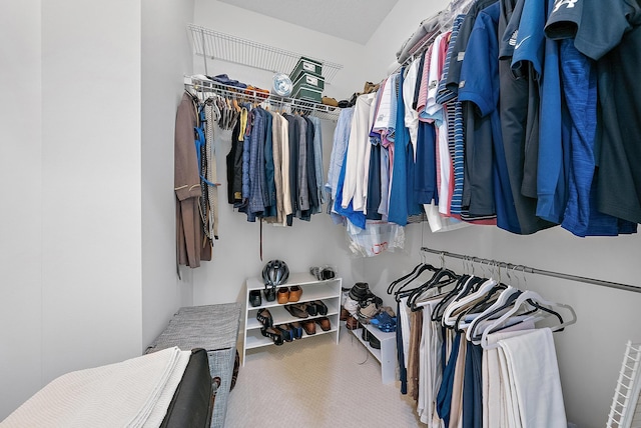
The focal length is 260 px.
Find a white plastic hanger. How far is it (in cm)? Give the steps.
Pixel: (532, 317)
Endpoints: (483, 330), (571, 306)
Apparent size = sqrt((571 - 483)**2 + (330 - 306)**2) = 91 px
Physical size ~ 36.5 cm
Depth = focal length * physical size / apparent size = 260 * 36.5 / 91 = 104.3 cm
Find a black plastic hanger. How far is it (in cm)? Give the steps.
Pixel: (432, 284)
Endpoints: (407, 303), (453, 272)
Apparent size = sqrt((453 - 407)**2 + (303 - 272)**2) = 55 px
Physical size ~ 29.4 cm
Depth = focal length * physical size / apparent size = 260 * 29.4 / 55 = 139.0 cm
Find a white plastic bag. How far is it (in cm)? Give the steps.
Pixel: (375, 238)
Endpoints: (348, 240), (404, 236)
Apparent size = sqrt((404 - 348)**2 + (240 - 236)**2) = 56 px
Physical size ~ 35.9 cm
Depth = focal length * physical size / apparent size = 260 * 35.9 / 56 = 166.7 cm
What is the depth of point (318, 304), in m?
2.094
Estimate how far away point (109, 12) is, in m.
0.999
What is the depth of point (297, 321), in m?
2.031
